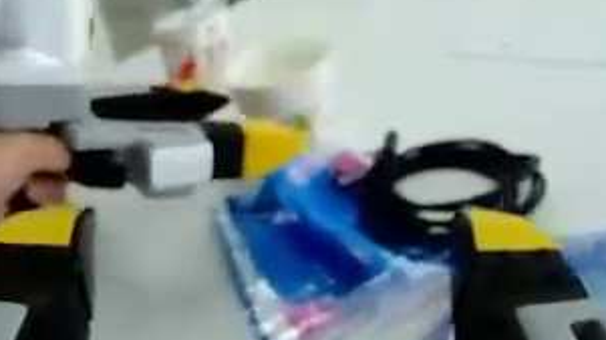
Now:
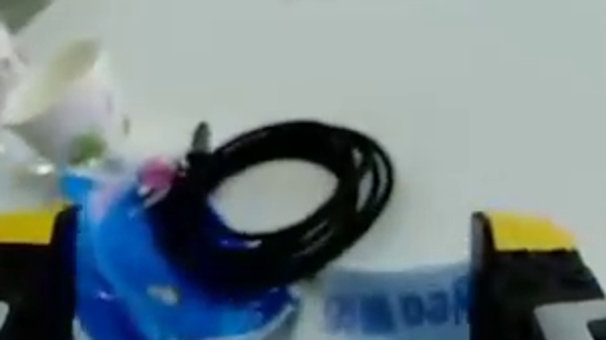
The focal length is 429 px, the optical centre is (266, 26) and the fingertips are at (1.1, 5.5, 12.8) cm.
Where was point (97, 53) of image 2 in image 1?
[323, 54]
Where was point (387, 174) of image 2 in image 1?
[540, 185]
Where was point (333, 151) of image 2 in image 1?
[499, 166]
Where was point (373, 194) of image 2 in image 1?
[533, 192]
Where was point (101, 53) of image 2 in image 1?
[327, 55]
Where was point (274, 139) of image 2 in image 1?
[451, 152]
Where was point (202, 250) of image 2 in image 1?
[388, 219]
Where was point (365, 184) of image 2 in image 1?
[524, 186]
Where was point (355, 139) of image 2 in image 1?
[518, 161]
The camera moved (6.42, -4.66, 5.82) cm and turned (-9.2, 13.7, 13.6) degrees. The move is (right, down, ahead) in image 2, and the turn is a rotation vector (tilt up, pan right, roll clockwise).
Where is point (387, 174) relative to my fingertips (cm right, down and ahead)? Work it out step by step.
Same point in image 1: (540, 185)
Lens distortion: noticeable, but triangulation still works here
Corrected for the turn = (540, 185) rotated by (9.2, -13.7, -13.6) degrees = (424, 51)
Disparity in y = 51 - 174 = -123 px
Pixels from centre = 51 - 26 = 25 px
Depth = (focal length × move down - pixels from centre × move ahead) / disparity = (429 × (-4.66) - 25 × 5.82) / (-123) = (-1999.14 - 145.5) / (-123) = -2144.64 / (-123) = 17.4 cm
Right of the camera ≈ 5.3 cm
Down from the camera ≈ 6.5 cm
Offset = (right, down, depth) - fingertips = (5.3, 6.5, 17.4) - (1.1, 5.5, 12.8) = (4.2, 1.0, 4.6) cm
Between the fingers? no
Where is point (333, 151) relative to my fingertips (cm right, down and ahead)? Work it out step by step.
Same point in image 1: (499, 166)
Lens distortion: noticeable, but triangulation still works here
Corrected for the turn = (499, 166) rotated by (9.2, -13.7, -13.6) degrees = (391, 44)
Disparity in y = 44 - 151 = -107 px
Pixels from centre = 44 - 26 = 18 px
Depth = (focal length × move down - pixels from centre × move ahead) / disparity = (429 × (-4.66) - 18 × 5.82) / (-107) = (-1999.14 - 104.76) / (-107) = -2103.9 / (-107) = 19.7 cm
Right of the camera ≈ 3.2 cm
Down from the camera ≈ 6.0 cm
Offset = (right, down, depth) - fingertips = (3.2, 6.0, 19.7) - (1.1, 5.5, 12.8) = (2.1, 0.5, 6.9) cm
Between the fingers? no
